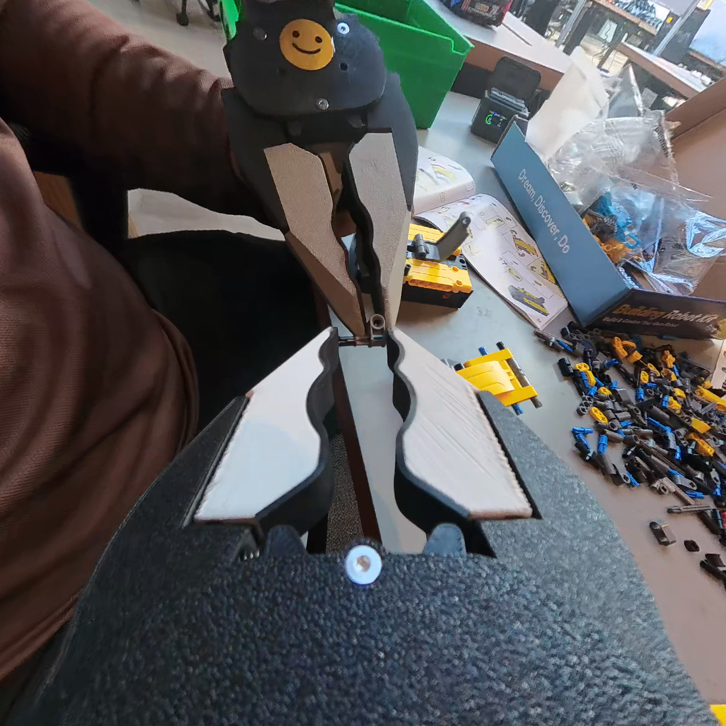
> Distance to the spot at (420, 122) exceeds distance to the blue box at (559, 240) by how much?
approximately 12.2 centimetres
> how far is it the spot at (420, 122) to the green bin at (417, 57)
approximately 8.4 centimetres
> If you measured straight from the spot at (707, 598) to the blue box at (559, 240) with a ruler, what would you get?
approximately 33.1 centimetres
> Estimate depth: the green bin at (417, 57).
approximately 39.8 centimetres
> Guess how far the spot at (707, 598) is from the lens.
approximately 20.7 centimetres
> depth of the spot at (484, 315)
approximately 29.9 centimetres
